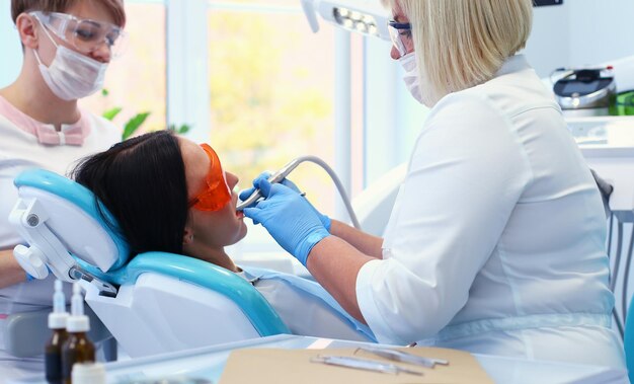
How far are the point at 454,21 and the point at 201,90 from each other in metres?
2.91

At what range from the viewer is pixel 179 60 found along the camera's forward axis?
13.5ft

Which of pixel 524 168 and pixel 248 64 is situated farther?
pixel 248 64

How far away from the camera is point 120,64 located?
4.25m

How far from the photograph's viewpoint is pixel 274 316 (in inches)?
60.3

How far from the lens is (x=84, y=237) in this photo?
5.10 ft

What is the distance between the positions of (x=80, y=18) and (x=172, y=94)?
1990 mm

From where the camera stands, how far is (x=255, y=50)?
4.62 m

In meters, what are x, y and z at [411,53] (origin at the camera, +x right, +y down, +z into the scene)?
(0.18, -0.26, 1.56)

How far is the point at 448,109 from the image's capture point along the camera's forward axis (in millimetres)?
1316

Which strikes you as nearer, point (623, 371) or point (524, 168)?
point (623, 371)

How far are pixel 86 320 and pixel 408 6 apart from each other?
858mm

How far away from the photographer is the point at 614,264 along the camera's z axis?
319cm

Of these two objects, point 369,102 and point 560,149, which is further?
point 369,102

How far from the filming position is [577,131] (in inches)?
98.0

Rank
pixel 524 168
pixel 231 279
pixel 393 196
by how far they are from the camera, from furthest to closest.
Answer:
pixel 393 196 > pixel 231 279 > pixel 524 168

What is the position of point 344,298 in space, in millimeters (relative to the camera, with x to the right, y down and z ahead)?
(47, 179, 1382)

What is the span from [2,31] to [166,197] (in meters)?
2.18

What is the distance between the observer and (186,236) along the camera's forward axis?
1760mm

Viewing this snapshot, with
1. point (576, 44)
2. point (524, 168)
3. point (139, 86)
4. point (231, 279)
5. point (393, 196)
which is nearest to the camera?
point (524, 168)

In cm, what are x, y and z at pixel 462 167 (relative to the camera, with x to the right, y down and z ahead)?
(22, -4, 125)

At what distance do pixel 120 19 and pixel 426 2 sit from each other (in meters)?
1.11

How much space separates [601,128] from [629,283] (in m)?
1.03
